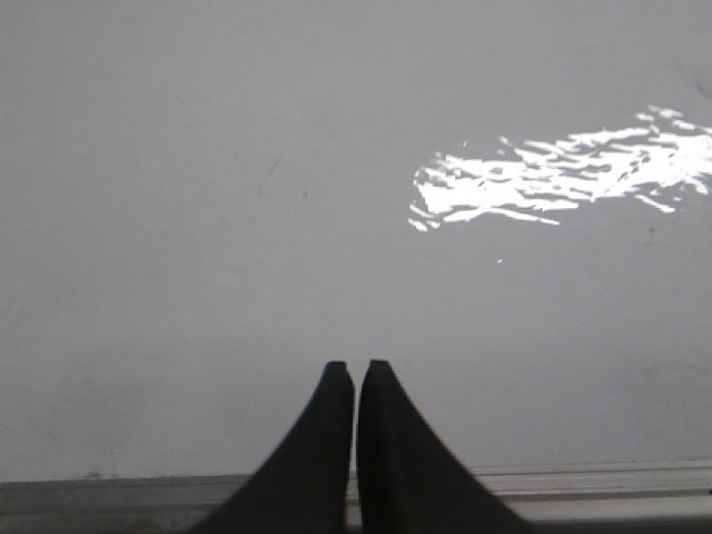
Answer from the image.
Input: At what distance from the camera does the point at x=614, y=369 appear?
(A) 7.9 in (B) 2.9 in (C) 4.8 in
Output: (A) 7.9 in
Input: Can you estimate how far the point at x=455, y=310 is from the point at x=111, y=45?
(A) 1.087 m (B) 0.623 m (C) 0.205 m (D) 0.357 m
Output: (C) 0.205 m
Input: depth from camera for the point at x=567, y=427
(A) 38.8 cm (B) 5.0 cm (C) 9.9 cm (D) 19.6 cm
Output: (D) 19.6 cm
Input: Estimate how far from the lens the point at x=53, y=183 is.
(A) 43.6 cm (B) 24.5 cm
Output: (B) 24.5 cm
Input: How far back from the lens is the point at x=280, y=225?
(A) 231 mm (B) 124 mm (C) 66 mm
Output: (A) 231 mm
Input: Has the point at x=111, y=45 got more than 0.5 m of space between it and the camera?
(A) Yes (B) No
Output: (B) No
